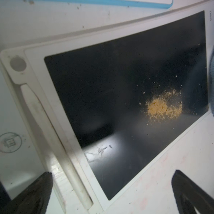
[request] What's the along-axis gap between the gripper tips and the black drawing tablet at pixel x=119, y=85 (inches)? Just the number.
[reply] 2.1
